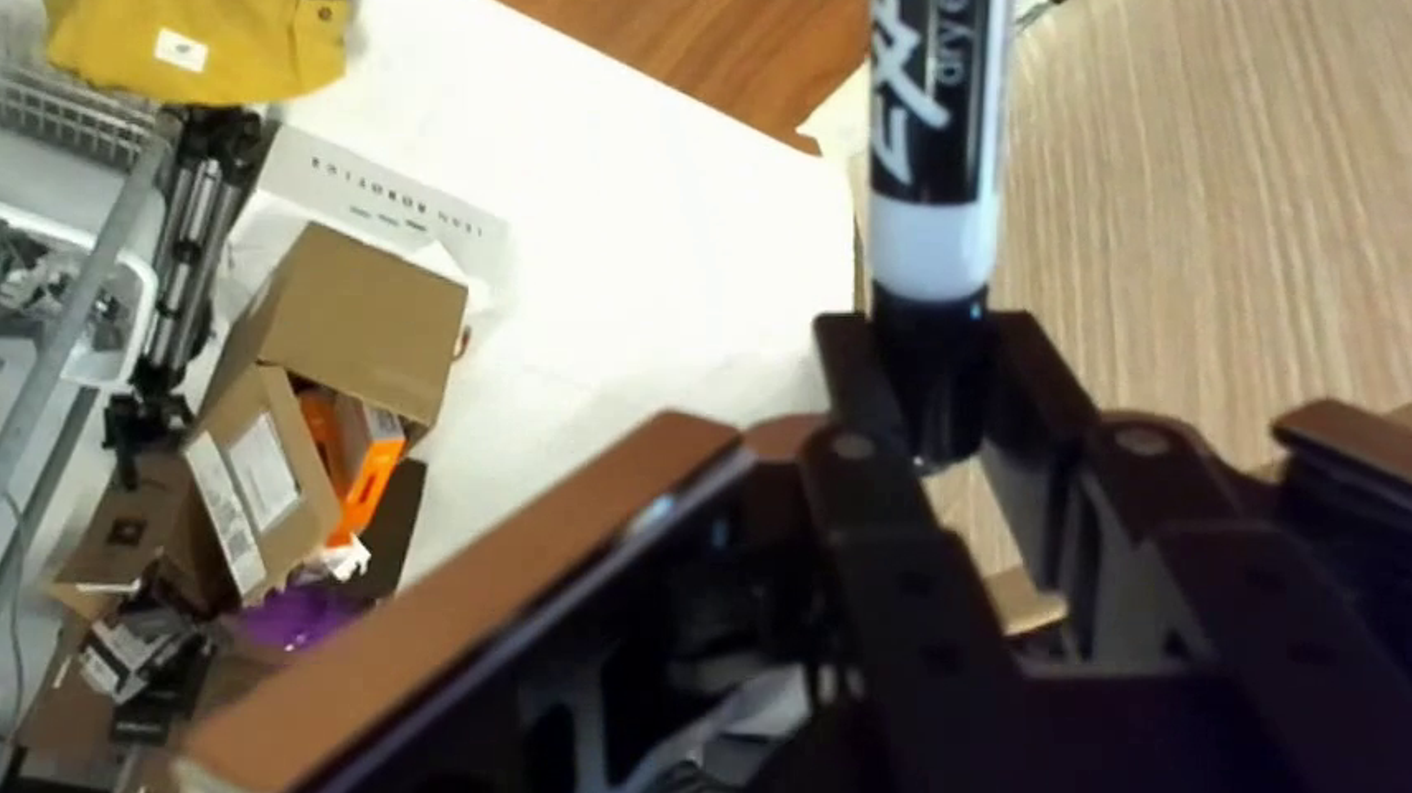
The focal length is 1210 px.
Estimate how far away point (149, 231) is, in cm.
139.7
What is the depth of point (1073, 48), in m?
0.32
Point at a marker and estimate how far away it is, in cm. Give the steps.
Location: (939, 23)
Edges: (870, 61), (1007, 64)
Size in pixels = sqrt((1007 - 870)^2 + (64 - 61)^2) = 137 px
True size: about 1.5 cm
Distance = focal length * true size / size in pixels = 1210 * 1.5 / 137 = 13.2 cm
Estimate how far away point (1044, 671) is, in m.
0.09
